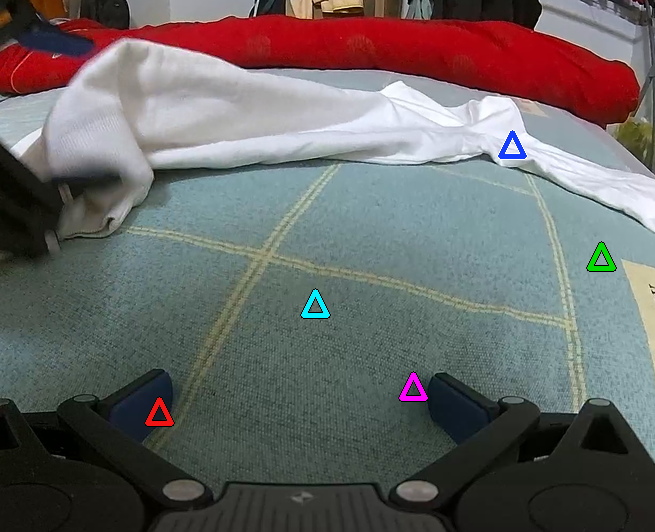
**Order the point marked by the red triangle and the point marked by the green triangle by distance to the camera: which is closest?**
the point marked by the red triangle

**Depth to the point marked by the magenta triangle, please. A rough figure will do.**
about 138mm

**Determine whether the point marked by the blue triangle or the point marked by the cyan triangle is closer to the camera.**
the point marked by the cyan triangle

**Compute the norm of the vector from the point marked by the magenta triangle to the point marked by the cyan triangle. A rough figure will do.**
about 56mm

